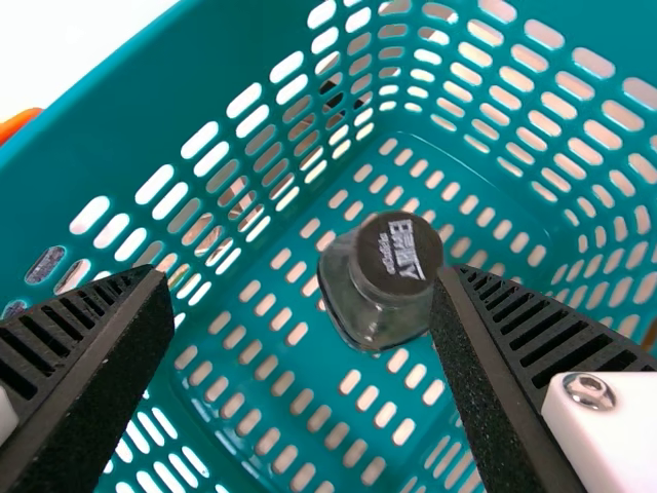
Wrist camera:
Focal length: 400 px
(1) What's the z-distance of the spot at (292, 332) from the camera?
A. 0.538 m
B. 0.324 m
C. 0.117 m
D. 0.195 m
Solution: B
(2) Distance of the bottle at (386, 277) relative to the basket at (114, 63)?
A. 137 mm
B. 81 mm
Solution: A
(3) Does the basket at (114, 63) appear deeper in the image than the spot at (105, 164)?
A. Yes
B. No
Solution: B
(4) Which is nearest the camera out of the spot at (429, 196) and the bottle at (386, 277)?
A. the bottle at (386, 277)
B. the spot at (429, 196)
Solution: A
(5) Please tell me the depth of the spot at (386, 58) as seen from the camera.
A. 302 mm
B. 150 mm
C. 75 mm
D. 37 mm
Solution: A
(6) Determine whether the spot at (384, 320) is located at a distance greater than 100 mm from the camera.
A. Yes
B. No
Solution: A
